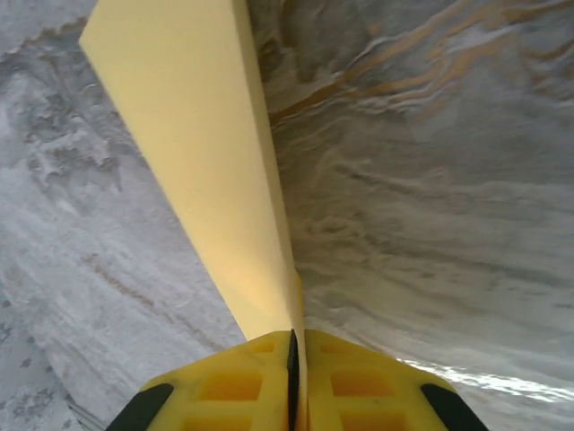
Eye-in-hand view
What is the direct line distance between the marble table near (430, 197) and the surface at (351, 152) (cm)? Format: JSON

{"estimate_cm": 2.1}

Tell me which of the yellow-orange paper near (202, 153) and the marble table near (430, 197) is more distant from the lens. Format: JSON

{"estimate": "yellow-orange paper"}

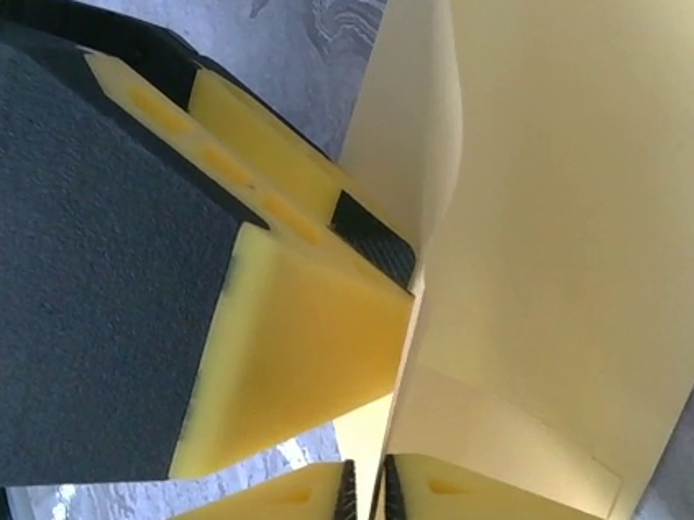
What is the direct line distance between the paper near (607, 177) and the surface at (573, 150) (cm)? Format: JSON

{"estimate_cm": 0.9}

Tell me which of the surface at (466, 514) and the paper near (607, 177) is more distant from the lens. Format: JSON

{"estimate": "paper near (607, 177)"}

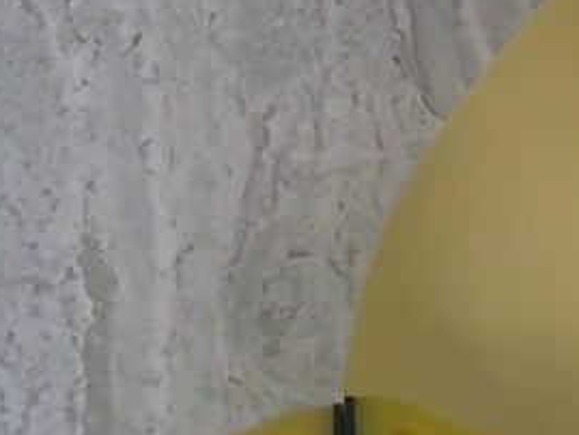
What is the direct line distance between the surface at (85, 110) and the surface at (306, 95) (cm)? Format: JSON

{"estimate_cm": 3.7}

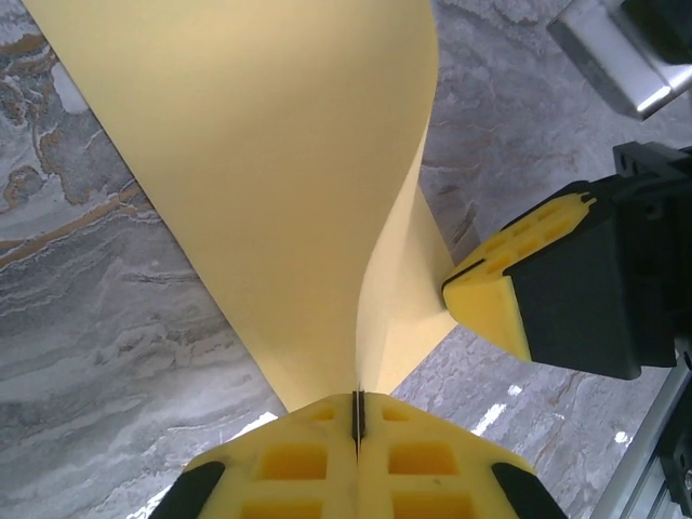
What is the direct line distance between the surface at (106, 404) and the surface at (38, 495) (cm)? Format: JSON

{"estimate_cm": 2.4}

